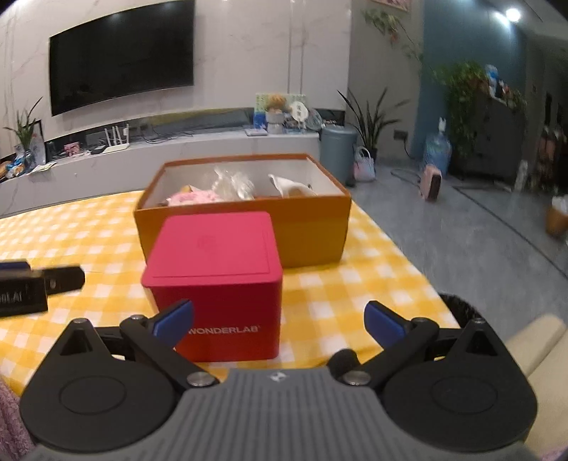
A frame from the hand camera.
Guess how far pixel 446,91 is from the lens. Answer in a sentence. Relative to the camera, pixel 446,91 sits at a depth of 188.7 centimetres.
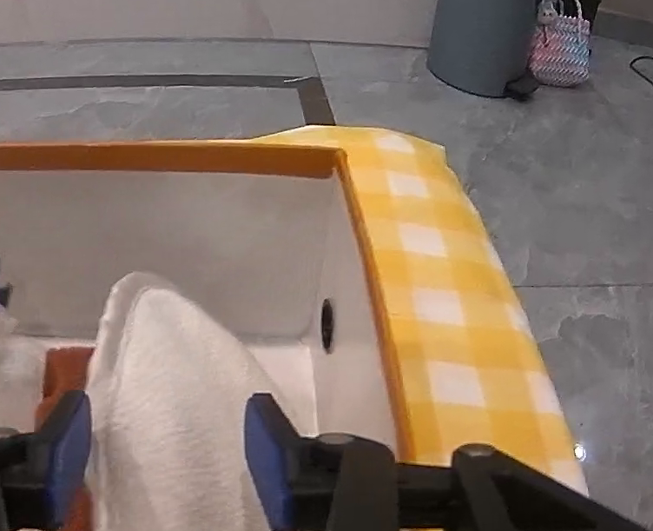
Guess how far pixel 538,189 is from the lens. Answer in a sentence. Relative to the camera, pixel 538,189 sits at a depth of 119.7 centimetres.
